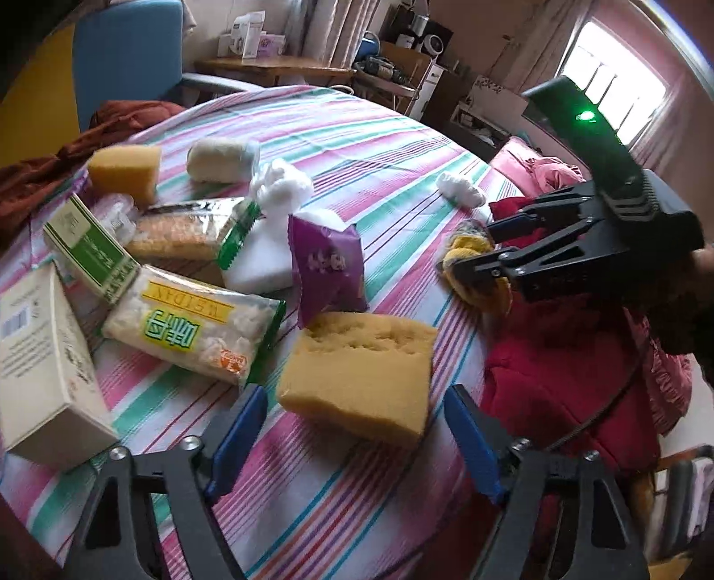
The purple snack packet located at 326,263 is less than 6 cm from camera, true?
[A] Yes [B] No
B
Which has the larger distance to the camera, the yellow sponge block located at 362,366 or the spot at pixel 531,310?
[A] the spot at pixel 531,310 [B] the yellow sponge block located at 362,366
A
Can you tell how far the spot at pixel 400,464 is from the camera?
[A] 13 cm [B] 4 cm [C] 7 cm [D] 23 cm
A
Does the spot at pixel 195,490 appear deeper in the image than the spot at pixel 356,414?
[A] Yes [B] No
B
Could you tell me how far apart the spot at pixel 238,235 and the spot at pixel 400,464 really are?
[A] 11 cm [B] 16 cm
B
